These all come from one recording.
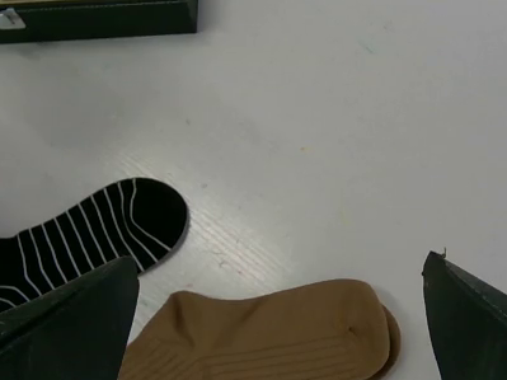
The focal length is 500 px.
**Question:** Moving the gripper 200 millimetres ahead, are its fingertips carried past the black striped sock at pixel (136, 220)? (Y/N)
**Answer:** Y

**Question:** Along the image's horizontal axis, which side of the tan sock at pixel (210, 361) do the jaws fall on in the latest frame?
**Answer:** right

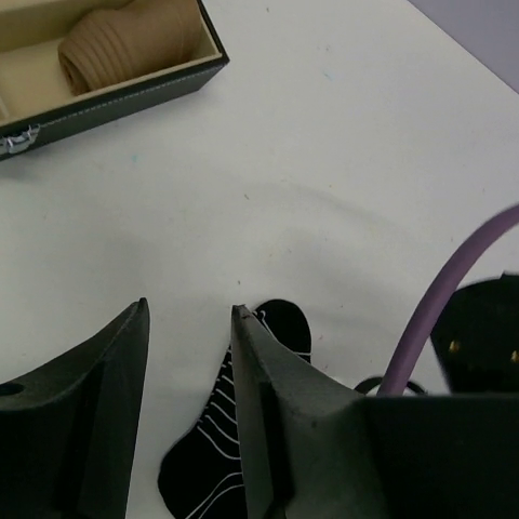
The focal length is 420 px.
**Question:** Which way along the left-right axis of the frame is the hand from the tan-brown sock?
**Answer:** right

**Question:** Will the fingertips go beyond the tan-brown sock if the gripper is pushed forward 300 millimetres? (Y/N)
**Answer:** Y

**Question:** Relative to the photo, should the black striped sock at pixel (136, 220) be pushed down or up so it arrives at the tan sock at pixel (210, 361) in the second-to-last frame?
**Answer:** down

